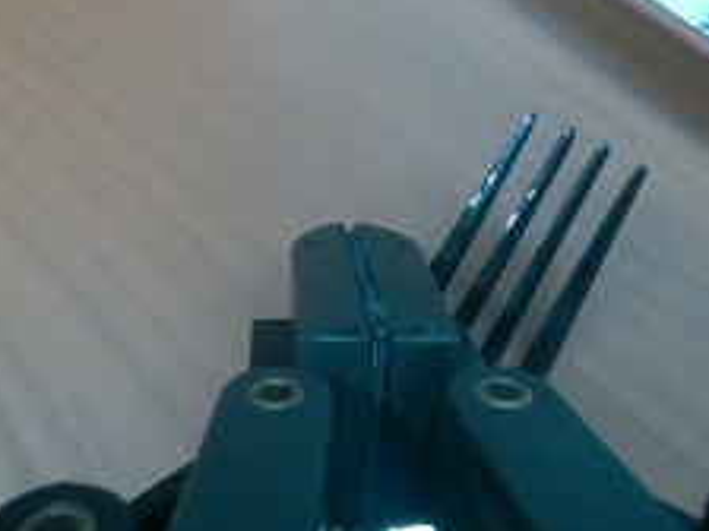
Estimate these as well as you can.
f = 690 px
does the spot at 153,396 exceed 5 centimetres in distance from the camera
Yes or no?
Yes
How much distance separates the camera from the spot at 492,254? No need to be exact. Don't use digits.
Twelve centimetres
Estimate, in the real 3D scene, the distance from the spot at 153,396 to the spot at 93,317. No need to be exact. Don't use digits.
Two centimetres
